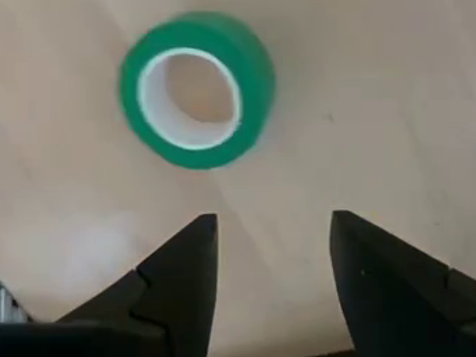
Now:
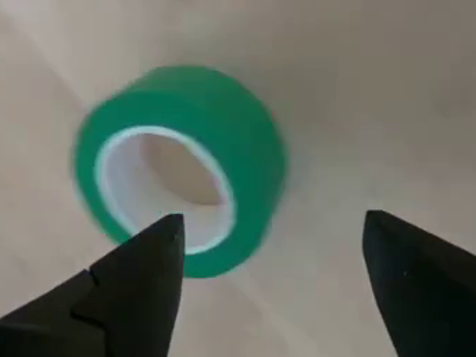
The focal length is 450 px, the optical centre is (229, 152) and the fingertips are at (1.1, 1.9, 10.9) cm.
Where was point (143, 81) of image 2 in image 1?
[186, 16]
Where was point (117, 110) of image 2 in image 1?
[166, 31]
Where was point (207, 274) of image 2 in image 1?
[210, 165]
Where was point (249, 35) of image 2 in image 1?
out of view
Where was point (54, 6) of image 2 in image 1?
out of view
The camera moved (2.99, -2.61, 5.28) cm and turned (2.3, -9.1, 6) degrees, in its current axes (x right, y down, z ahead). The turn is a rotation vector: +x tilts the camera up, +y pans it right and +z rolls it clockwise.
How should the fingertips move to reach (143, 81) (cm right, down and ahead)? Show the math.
Match in image 1: (186, 16)
Lens distortion: small
Corrected for the turn = (186, 16) rotated by (-2.3, 9.1, -6) degrees = (245, 38)
Shift in x = 245 - 143 = 102 px
Pixels from centre = 245 - 229 = 16 px
Depth = (focal length · move right - pixels from centre · move ahead) / shift = (450 · 2.99 - 16 · 5.28) / 102 = (1345.5 - 84.48) / 102 = 1261.02 / 102 = 12.4 cm
Right of the camera = (x - centre x) · depth / focal length = (143 - 229) · 12.4 / 450 = -2.4 cm
Down from the camera = (y - centre y) · depth / focal length = (81 - 152) · 12.4 / 450 = -2.0 cm
Offset = (right, down, depth) - fingertips = (-2.4, -2.0, 12.4) - (1.1, 1.9, 10.9) = (-3.5, -3.9, 1.5) cm
Between the fingers? no
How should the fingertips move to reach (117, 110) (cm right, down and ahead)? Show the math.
Match in image 1: (166, 31)
Lens distortion: small
Corrected for the turn = (166, 31) rotated by (-2.3, 9.1, -6) degrees = (227, 55)
Shift in x = 227 - 117 = 110 px
Pixels from centre = 227 - 229 = -2 px
Depth = (focal length · move right - pixels from centre · move ahead) / shift = (450 · 2.99 - (-2) · 5.28) / 110 = (1345.5 - (-10.56)) / 110 = 1356.06 / 110 = 12.3 cm
Right of the camera = (x - centre x) · depth / focal length = (117 - 229) · 12.3 / 450 = -3.1 cm
Down from the camera = (y - centre y) · depth / focal length = (110 - 152) · 12.3 / 450 = -1.1 cm
Offset = (right, down, depth) - fingertips = (-3.1, -1.1, 12.3) - (1.1, 1.9, 10.9) = (-4.2, -3.0, 1.4) cm
Between the fingers? no
